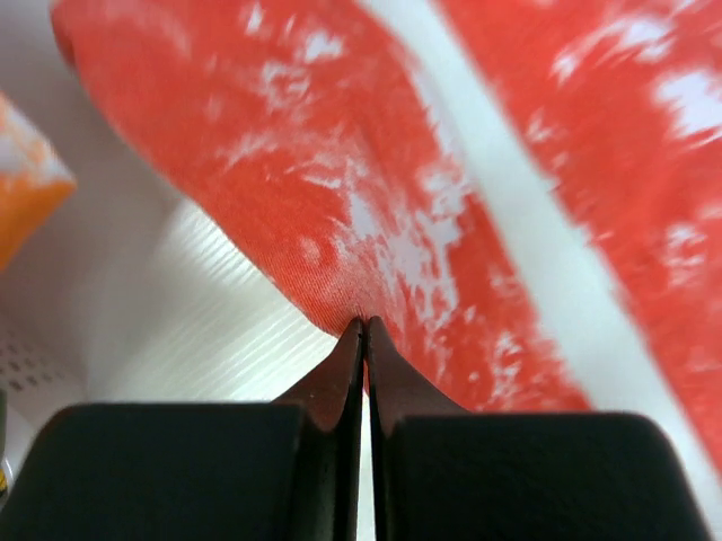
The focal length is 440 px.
[request] For this image, is the surface at x=705, y=193 less than 10 centimeters away from the camera? (Y/N)
[reply] N.
[request] For this image, determine the depth of the surface at x=420, y=365. No need to be exact.
[reply] It's roughly 26 centimeters from the lens.
[request] What is the true 3D distance from the surface at x=513, y=450 to the surface at x=420, y=365? No need to be exact.
[reply] Around 23 centimeters.
[request] depth of the surface at x=65, y=179
No need to be exact.
[reply] It's 18 centimeters away.
